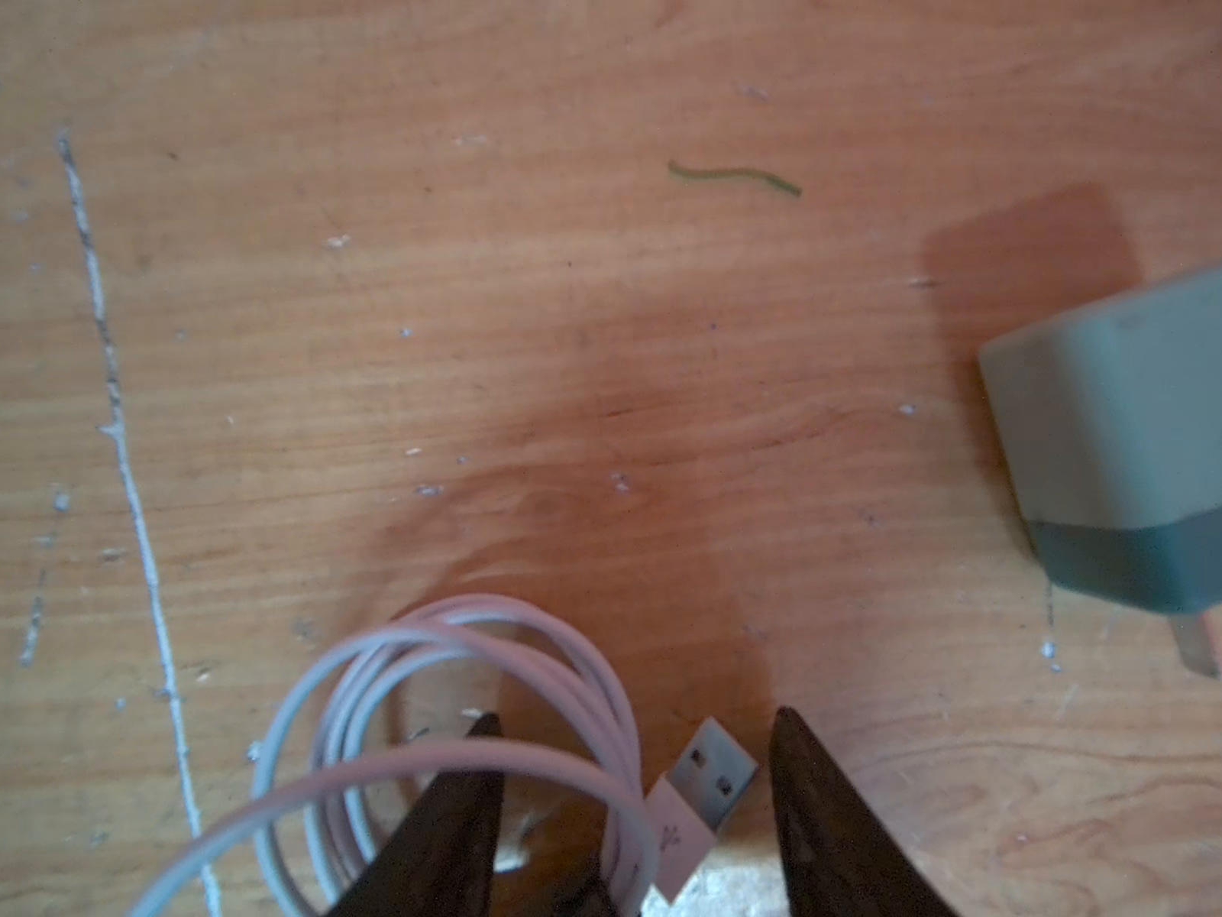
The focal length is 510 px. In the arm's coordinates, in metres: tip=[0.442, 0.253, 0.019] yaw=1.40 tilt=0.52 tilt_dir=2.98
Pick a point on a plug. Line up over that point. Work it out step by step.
Plug: pixel (695, 794)
Where the gripper would land: (644, 739)
Offset right in the image ≈ 0.009 m
Offset up in the image ≈ -0.011 m
Image right, in the arm's axes = (cos(yaw), sin(yaw)) = (cos(1.40), sin(1.40)) = (0.170, 0.985)
Image up, in the arm's axes = (-sin(yaw), cos(yaw)) = (-0.985, 0.170)
Move = offset right * image right + offset up * image up = 0.009 * (0.170, 0.985) + (-0.011) * (-0.985, 0.170) = (0.012, 0.007) m
Goal = tip + move = (0.442, 0.253) + (0.012, 0.007) = (0.454, 0.260) m
Length of the move = sqrt(0.012^2 + 0.007^2) = 0.014 m
Already lined up (within 0.02 m)? 0.014 < 0.02, so yes
